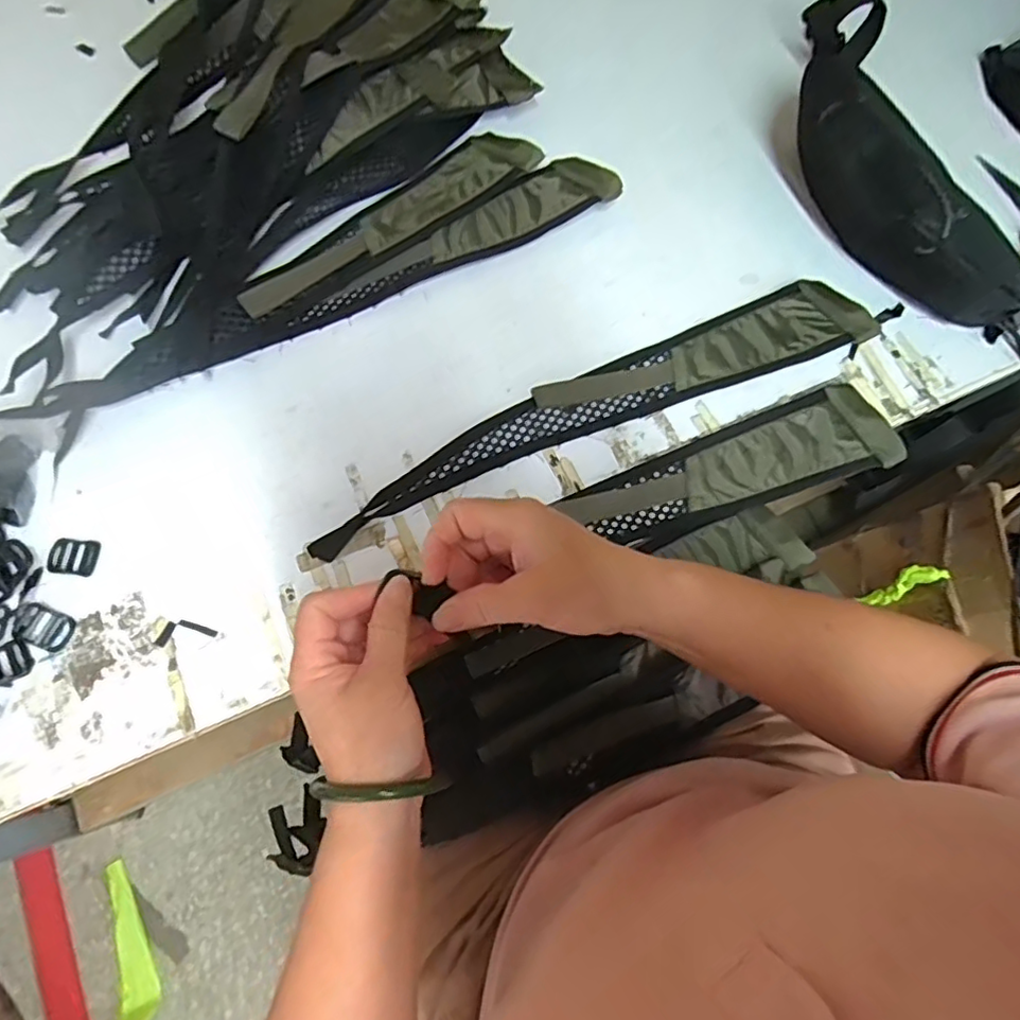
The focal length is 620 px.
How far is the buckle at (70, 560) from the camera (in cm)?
46.2
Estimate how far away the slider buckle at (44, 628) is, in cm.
44.7
